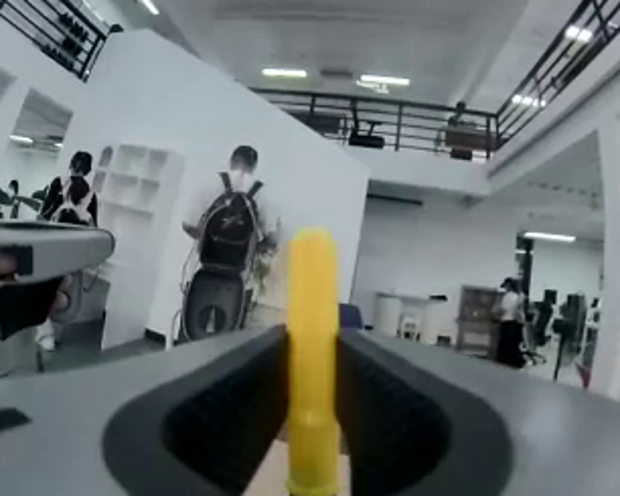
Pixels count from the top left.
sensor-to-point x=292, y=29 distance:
19.1 feet
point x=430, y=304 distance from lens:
16.7 feet
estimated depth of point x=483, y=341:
16.4 feet
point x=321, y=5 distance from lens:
16.4 feet
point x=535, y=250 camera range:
20.8 feet
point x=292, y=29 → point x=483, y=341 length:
24.8 feet
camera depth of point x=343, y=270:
9.0 feet
